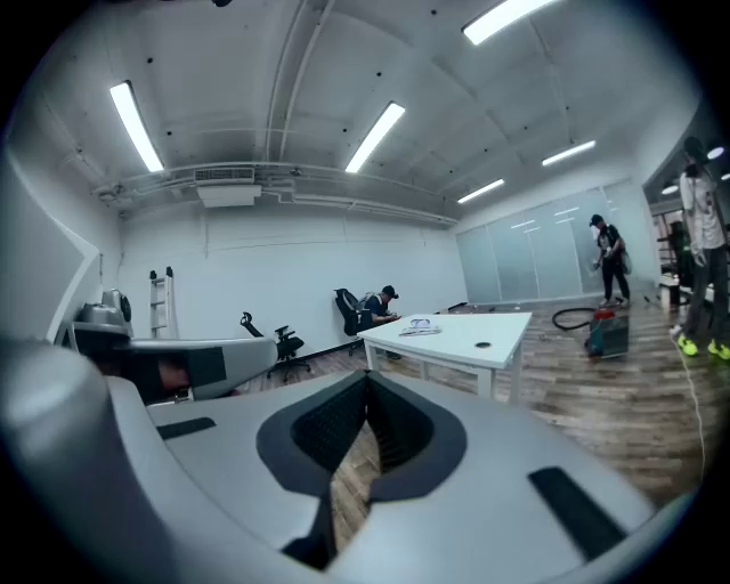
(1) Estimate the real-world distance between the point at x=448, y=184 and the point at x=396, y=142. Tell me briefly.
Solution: I'd say 1.83m.
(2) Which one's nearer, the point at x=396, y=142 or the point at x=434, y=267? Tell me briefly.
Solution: It looks like the point at x=396, y=142 is nearer.
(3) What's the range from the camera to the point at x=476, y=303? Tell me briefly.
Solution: The depth is 4.50m.
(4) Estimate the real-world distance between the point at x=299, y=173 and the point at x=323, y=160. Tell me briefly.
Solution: Around 1.08m.
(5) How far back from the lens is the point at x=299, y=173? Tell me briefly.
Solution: 1.96m or so.
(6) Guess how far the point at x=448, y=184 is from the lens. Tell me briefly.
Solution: The depth is 3.65m.
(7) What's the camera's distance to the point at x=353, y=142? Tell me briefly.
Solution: 2.35m or so.
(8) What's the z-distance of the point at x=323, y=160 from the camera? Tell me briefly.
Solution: I'd say 2.67m.
